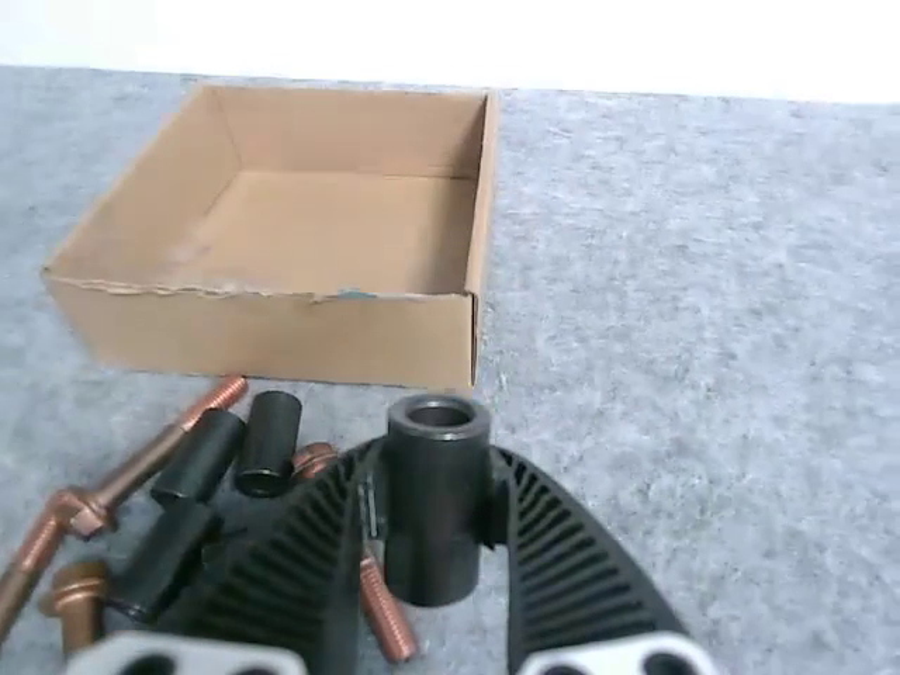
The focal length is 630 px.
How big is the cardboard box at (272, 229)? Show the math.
Physical size ~ 15.0 cm
Edge pixels: (83, 219), (485, 242)
Size in the image = sqrt((485 - 83)**2 + (242 - 219)**2) = 403 px
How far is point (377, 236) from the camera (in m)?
0.31
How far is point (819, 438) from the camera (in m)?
0.23
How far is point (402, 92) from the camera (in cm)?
31.4
